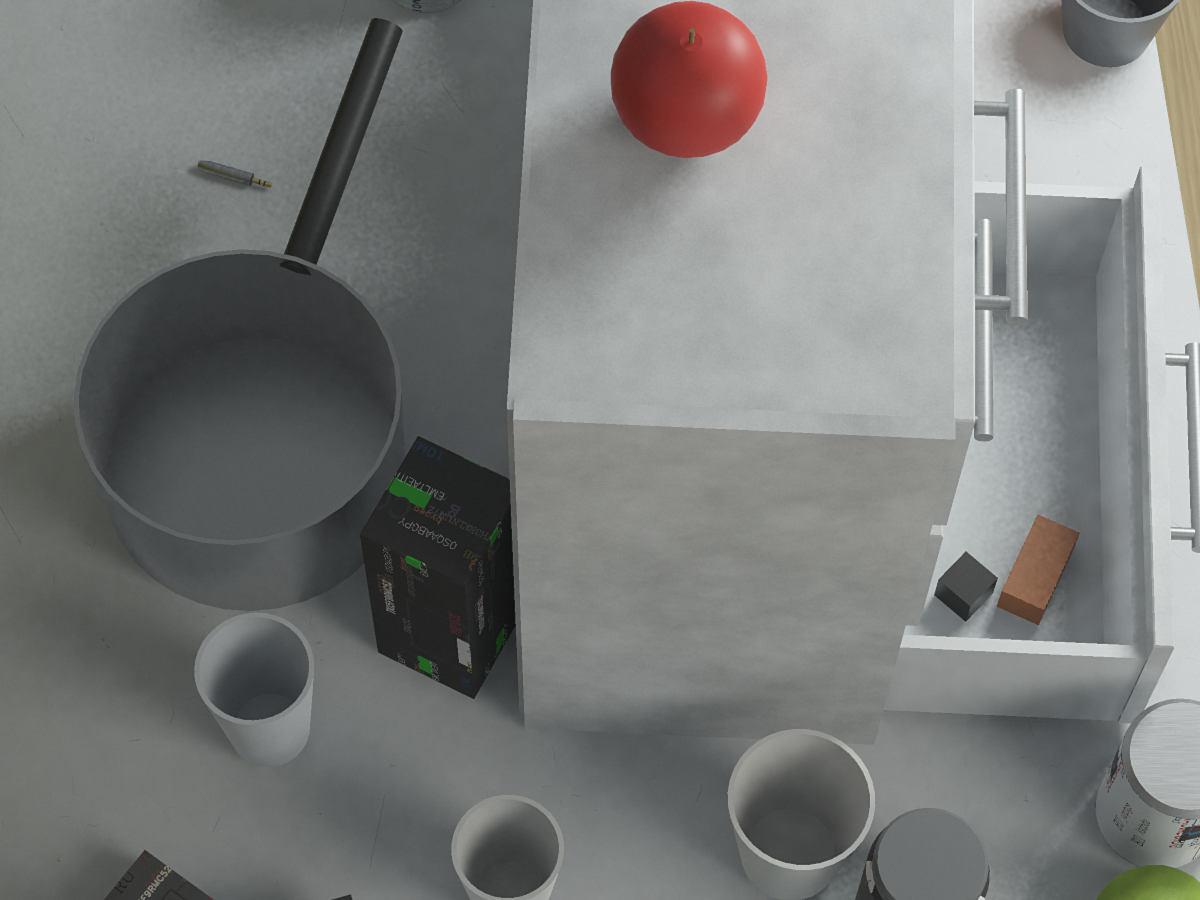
The block at (1038, 569) measures 0.03 m across.
Measured in 3D, the distance from the block at (1038, 569) to the pot at (250, 402) is 0.52 m.
The z-distance from the camera to the block at (1038, 569) is 1.97 m.
Along its longest axis, the block at (1038, 569) measures 0.06 m.
